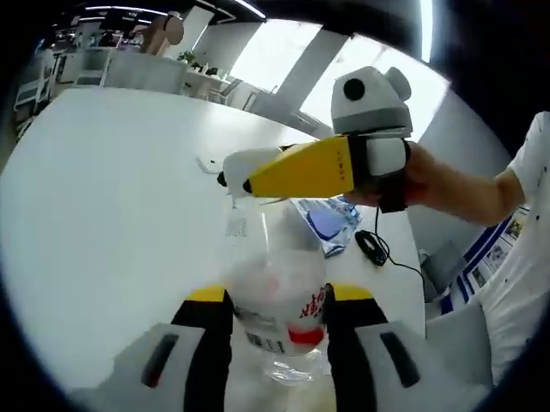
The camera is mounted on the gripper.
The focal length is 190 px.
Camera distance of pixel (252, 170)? Its depth is about 0.094 m.
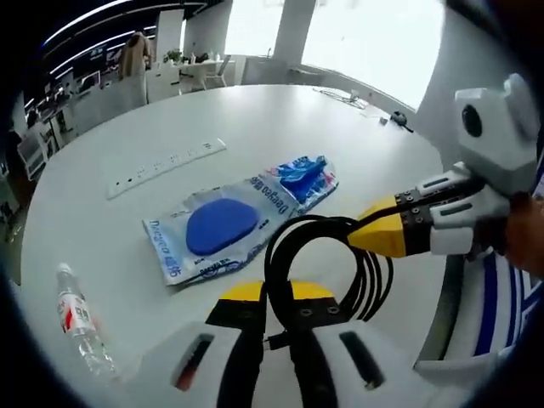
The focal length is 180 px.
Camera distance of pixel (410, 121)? Its depth is about 1.448 m.
